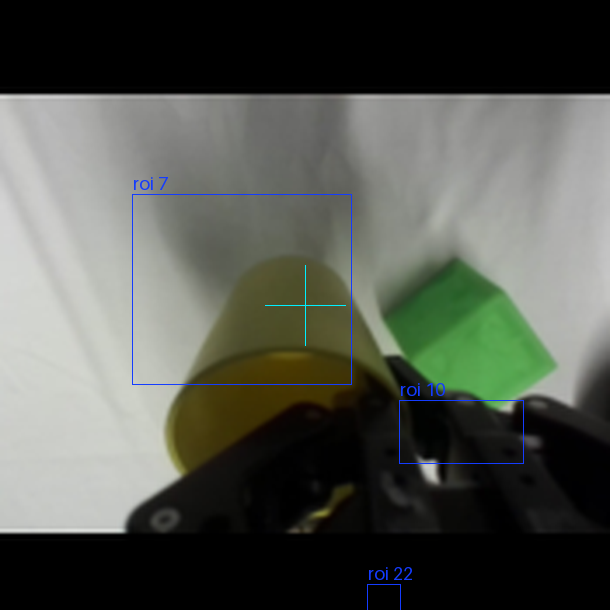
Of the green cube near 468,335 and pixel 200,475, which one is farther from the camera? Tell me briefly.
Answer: The farther one is the green cube near 468,335.
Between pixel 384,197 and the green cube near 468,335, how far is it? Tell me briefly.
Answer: I get 0.084 meters.
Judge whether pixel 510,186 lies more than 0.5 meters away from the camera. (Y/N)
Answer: N.
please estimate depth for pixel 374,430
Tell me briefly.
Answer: Close to 0.102 meters.
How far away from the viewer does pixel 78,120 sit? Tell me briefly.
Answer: Depth: 0.202 meters.
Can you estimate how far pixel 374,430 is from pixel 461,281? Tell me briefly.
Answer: 0.142 meters or so.
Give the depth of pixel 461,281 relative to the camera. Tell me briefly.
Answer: The depth is 0.221 meters.
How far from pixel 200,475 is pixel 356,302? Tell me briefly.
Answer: Somewhere around 0.166 meters.
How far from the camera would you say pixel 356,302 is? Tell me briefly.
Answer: Somewhere near 0.243 meters.
